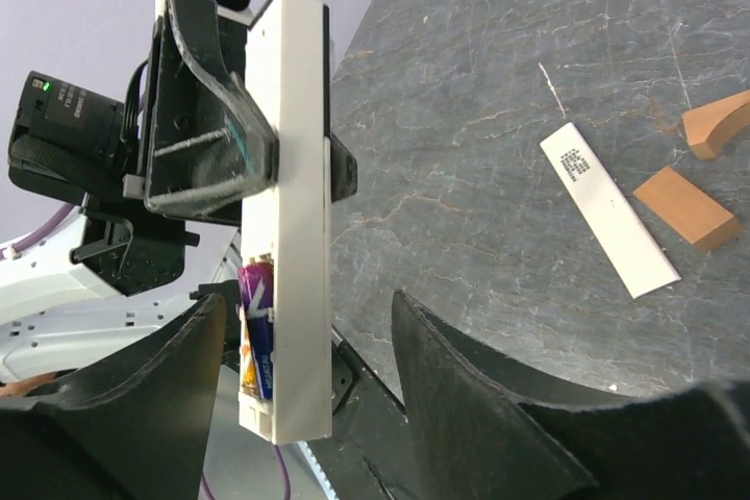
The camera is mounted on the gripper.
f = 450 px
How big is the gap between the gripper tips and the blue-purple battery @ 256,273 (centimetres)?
I'd put it at 1.9 cm.

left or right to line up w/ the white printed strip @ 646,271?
Right, no doubt.

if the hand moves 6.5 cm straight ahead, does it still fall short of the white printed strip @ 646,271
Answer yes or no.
yes

